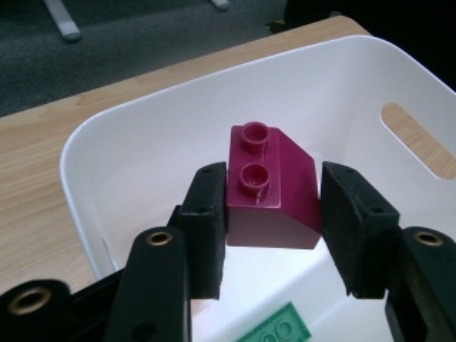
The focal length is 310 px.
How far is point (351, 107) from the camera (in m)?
0.301
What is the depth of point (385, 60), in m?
0.256
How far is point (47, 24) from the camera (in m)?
1.310
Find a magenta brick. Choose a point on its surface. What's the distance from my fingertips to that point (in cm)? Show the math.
Where the fingertips would meet: at (272, 189), depth ≈ 11.2 cm
Magenta brick: at (274, 214), depth ≈ 9.3 cm
Forward = object depth − fingertip depth = 9.3 − 11.2 = -1.9 cm
Right of the fingertips ≈ -0.1 cm
Down from the fingertips ≈ 0.6 cm
Distance = √(forward² + right² + down²) = √((-1.9)² + (-0.1)² + 0.6²) = 2.0 cm
